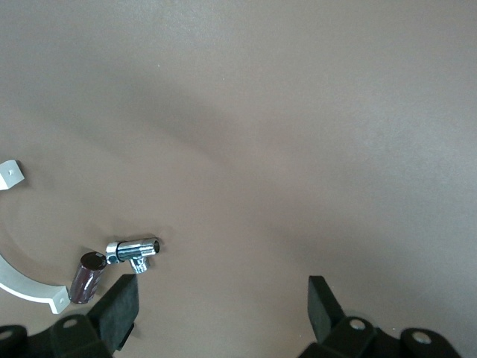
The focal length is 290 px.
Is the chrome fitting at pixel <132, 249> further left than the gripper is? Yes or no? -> Yes.
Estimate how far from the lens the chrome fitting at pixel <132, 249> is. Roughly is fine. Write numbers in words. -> Thirty-three centimetres.
